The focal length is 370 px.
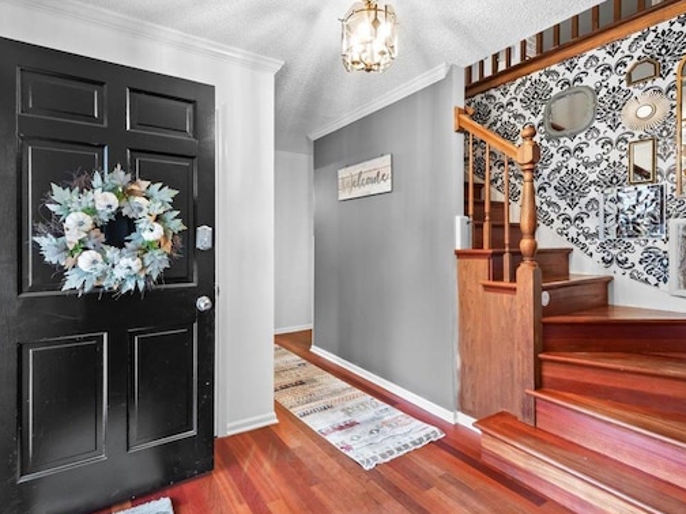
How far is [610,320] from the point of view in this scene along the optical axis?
7.08 feet

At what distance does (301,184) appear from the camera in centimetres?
536

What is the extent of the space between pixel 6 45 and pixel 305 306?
434 centimetres

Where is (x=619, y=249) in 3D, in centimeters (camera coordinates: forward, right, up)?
(261, 189, 5)

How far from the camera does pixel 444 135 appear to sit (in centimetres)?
266

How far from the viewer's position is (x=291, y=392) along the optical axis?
10.1ft

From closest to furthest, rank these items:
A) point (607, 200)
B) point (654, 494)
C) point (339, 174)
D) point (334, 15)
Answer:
point (654, 494), point (334, 15), point (607, 200), point (339, 174)

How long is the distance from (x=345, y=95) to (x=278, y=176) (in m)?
2.20

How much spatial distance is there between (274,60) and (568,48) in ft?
6.93

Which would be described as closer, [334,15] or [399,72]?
[334,15]

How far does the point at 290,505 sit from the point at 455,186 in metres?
2.12

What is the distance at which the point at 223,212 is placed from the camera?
7.71ft

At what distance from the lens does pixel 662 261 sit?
2418 millimetres

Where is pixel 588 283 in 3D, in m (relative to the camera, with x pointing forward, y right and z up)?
(2.51, 1.62, -0.18)

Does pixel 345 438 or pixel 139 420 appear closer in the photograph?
pixel 139 420

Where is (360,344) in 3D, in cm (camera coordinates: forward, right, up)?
(351, 15, -82)

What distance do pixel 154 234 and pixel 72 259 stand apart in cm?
34

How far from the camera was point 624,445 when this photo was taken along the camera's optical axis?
176 cm

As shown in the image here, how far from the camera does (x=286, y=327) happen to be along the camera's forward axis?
5251 mm

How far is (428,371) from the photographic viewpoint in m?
2.81

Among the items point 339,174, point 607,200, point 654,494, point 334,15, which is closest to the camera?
point 654,494

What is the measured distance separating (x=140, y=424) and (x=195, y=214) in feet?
3.51

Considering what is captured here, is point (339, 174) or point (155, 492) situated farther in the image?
point (339, 174)
